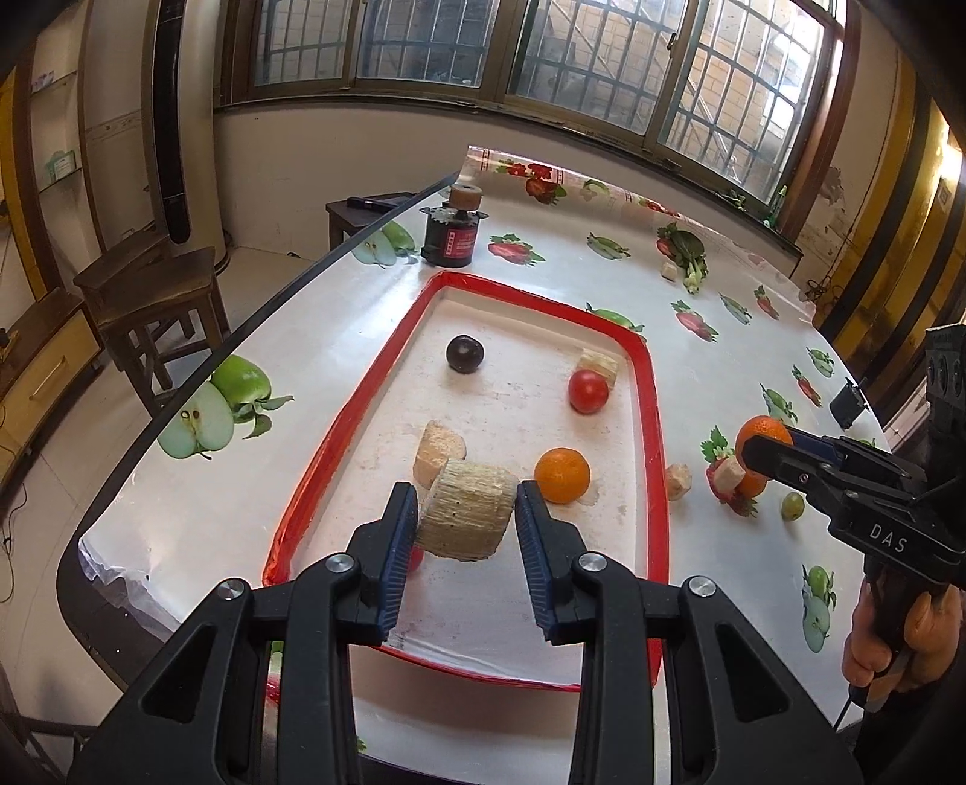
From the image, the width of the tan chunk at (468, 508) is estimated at 3 centimetres.
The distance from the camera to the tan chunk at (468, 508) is 11 centimetres.
